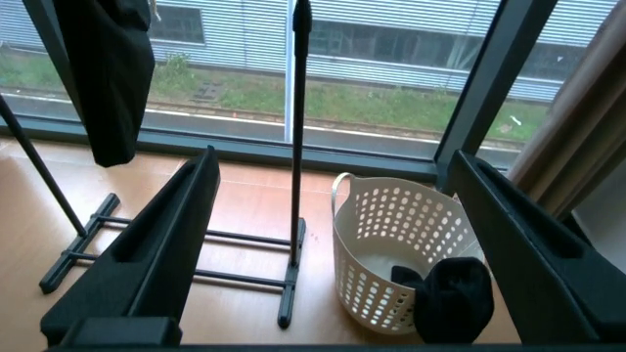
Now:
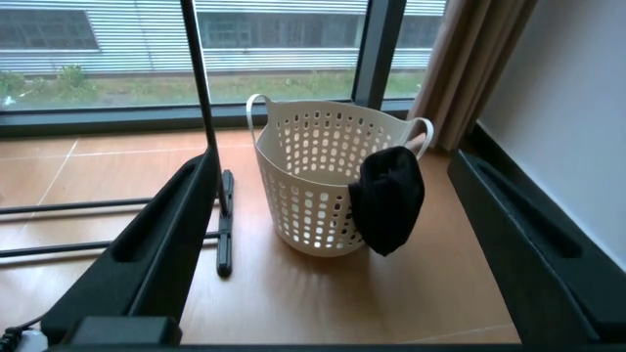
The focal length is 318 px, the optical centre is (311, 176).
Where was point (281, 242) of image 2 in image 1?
[339, 304]
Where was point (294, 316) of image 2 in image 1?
out of view
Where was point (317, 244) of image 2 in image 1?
[373, 322]
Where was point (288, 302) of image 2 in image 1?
out of view
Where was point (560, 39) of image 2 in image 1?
out of view
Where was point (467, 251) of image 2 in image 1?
out of view
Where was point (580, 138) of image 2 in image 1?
out of view
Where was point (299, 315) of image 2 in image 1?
out of view
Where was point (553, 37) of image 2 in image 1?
out of view
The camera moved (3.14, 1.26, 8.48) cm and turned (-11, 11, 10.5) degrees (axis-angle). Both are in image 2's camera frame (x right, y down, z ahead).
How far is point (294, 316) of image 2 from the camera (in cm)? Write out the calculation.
Match in image 1: out of view, so can't triangulate
Depth ≈ 70.9 cm
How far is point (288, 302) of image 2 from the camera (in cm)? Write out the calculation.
Match in image 1: out of view, so can't triangulate
Depth ≈ 73.0 cm
